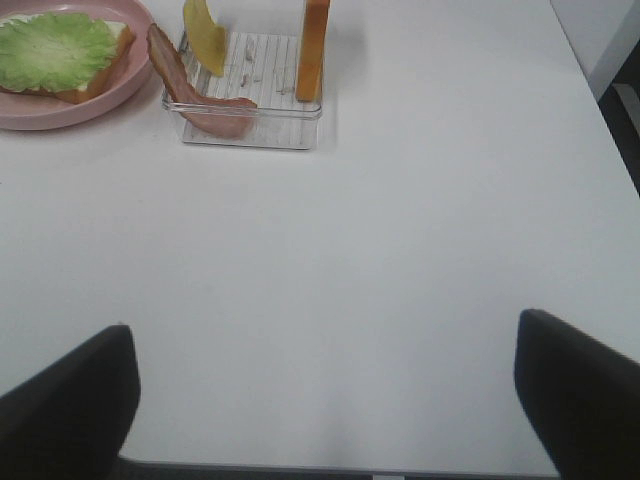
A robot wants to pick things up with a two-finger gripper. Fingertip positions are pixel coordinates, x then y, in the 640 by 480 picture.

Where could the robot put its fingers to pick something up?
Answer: [[124, 79], [224, 81]]

